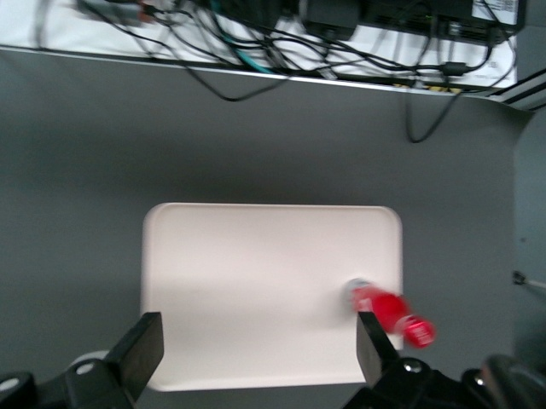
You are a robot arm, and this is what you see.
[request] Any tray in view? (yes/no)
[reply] Yes
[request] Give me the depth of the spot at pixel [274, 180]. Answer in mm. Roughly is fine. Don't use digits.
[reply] Four hundred ninety-four millimetres
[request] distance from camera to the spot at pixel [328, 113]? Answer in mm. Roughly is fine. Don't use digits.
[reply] Five hundred twelve millimetres
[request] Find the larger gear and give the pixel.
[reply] Larger gear not visible
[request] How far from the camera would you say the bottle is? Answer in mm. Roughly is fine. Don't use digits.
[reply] Three hundred eighty-nine millimetres
